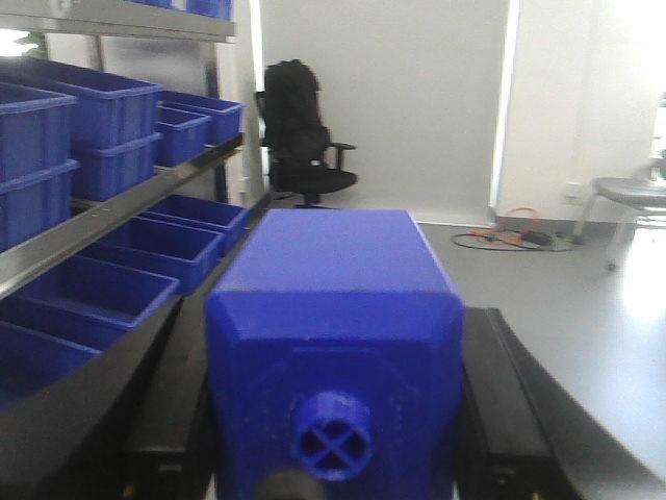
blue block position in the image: (x=333, y=271)
